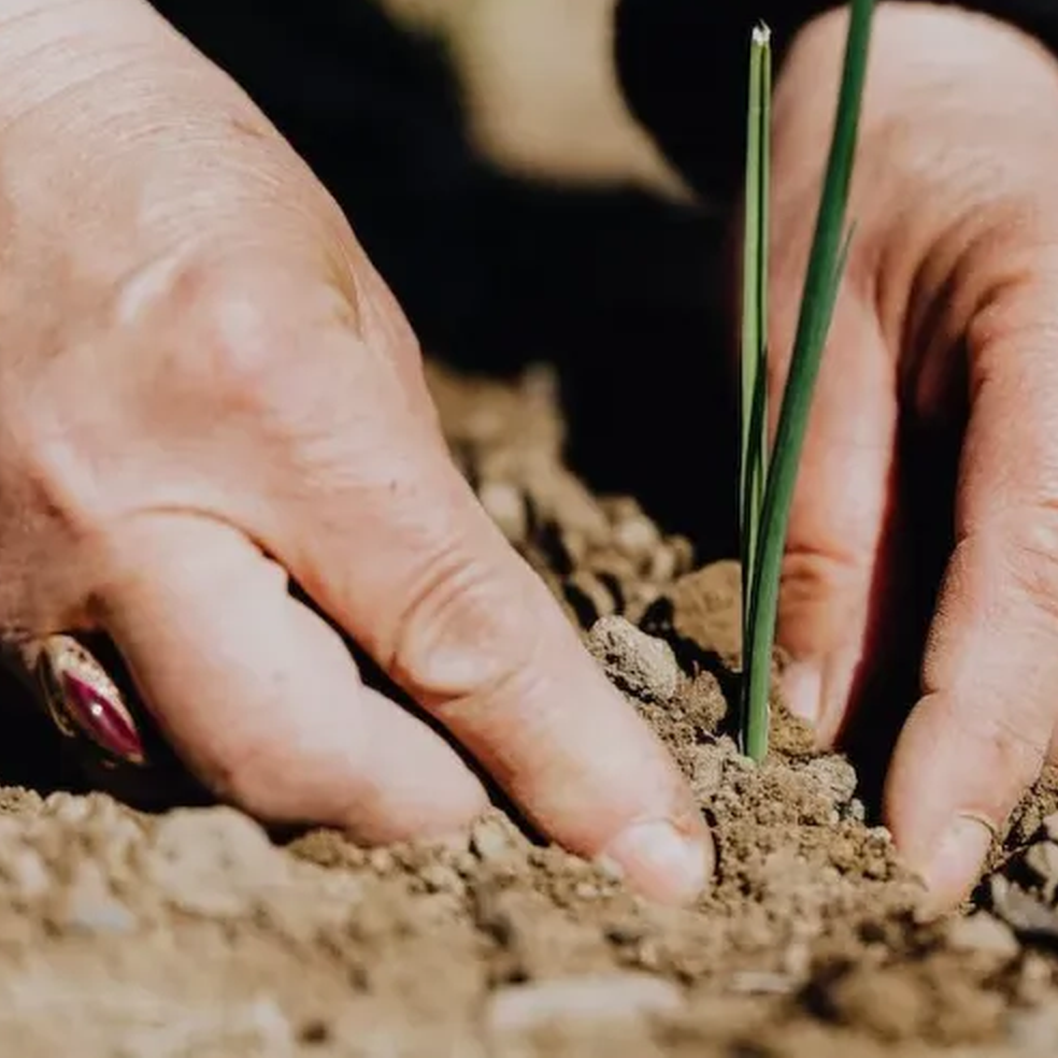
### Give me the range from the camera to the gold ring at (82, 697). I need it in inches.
Around 12.5 in.

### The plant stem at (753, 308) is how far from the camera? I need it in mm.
The camera is 338 mm from the plant stem at (753, 308).

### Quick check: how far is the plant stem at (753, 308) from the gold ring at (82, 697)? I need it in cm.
They're about 8.9 cm apart.

